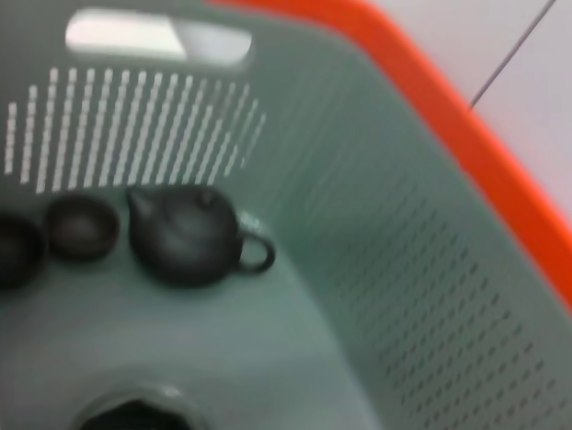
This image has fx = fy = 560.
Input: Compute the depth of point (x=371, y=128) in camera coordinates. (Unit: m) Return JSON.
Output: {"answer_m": 0.365}
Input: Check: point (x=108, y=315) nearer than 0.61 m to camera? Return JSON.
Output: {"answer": true}
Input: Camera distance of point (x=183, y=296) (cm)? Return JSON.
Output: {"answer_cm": 37.9}
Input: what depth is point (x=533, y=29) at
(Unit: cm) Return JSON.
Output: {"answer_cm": 30.3}
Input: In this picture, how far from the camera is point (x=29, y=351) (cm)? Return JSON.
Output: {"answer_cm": 31.5}
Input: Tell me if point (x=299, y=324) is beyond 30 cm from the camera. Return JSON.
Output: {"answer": true}
